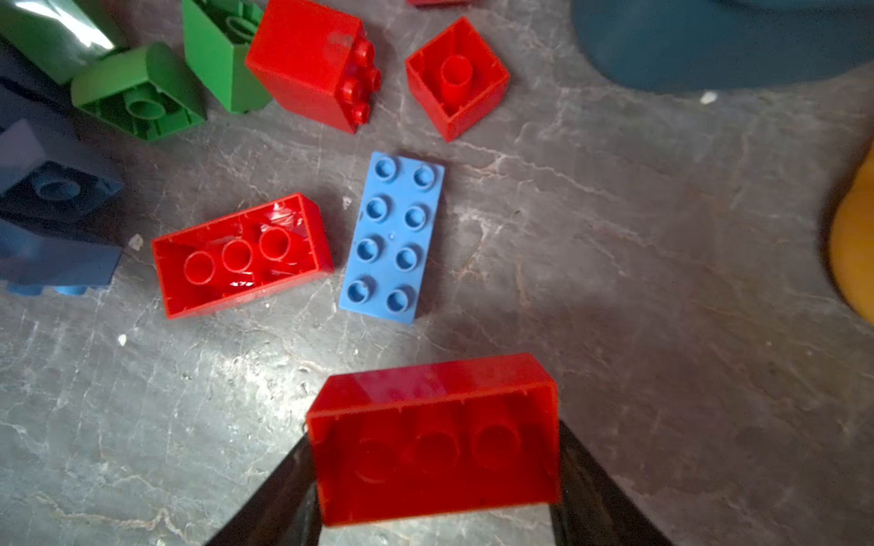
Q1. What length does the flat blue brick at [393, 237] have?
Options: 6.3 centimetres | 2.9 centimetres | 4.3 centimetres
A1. 6.3 centimetres

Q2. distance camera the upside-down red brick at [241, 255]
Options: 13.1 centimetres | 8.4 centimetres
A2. 13.1 centimetres

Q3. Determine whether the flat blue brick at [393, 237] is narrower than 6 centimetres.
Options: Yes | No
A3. Yes

